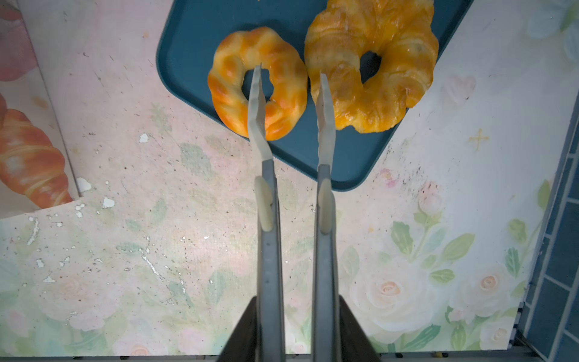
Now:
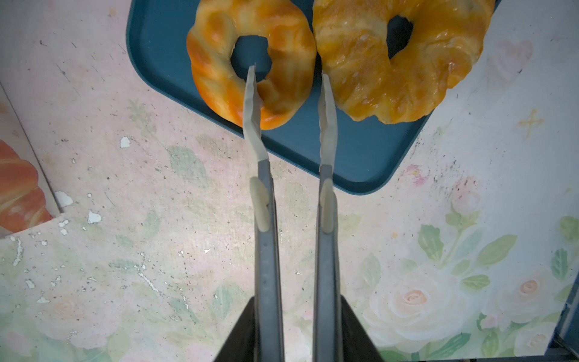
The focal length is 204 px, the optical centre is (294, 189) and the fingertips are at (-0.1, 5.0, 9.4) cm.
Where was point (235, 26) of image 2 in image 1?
[243, 64]
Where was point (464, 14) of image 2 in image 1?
[415, 53]
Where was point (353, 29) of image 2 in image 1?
[333, 60]
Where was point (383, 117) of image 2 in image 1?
[358, 127]
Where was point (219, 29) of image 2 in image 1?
[231, 67]
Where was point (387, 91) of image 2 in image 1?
[360, 107]
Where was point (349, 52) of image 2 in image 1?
[330, 76]
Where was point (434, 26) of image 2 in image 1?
[395, 61]
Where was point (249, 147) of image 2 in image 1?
[254, 147]
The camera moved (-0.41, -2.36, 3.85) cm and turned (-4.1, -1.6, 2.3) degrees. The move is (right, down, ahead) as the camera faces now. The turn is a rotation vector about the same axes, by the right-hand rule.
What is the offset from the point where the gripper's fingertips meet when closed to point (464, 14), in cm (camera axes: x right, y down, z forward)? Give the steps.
Match in image 1: (415, 53)
Lens distortion: small
Without the rotation = (415, 53) rotated by (4.1, 1.6, -2.3) degrees = (423, 23)
Parallax in x = 423 - 464 = -41 px
Pixels from centre = 423 - 294 = 129 px
Depth = (focal length * move right - pixels from centre * move ahead) / parallax = (204 * (-0.41) - 129 * 3.85) / (-41) = (-83.64 - 496.65) / (-41) = -580.29 / (-41) = 14.2 cm
Right of the camera: about 11.8 cm
Down from the camera: about -11.5 cm
Offset = (right, down, depth) - fingertips = (11.8, -11.5, 14.2) - (-0.1, 5.0, 9.4) = (11.9, -16.5, 4.8) cm
Would closing now pinch that exact spot? no
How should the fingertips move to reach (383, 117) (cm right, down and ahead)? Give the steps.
Match in image 1: (358, 127)
Lens distortion: small
Without the rotation = (358, 127) rotated by (4.1, 1.6, -2.3) degrees = (363, 107)
Parallax in x = 363 - 383 = -20 px
Pixels from centre = 363 - 294 = 69 px
Depth = (focal length * move right - pixels from centre * move ahead) / parallax = (204 * (-0.41) - 69 * 3.85) / (-20) = (-83.64 - 265.65) / (-20) = -349.29 / (-20) = 17.5 cm
Right of the camera: about 7.6 cm
Down from the camera: about -5.8 cm
Offset = (right, down, depth) - fingertips = (7.6, -5.8, 17.5) - (-0.1, 5.0, 9.4) = (7.7, -10.8, 8.1) cm
Would closing now pinch that exact spot? no
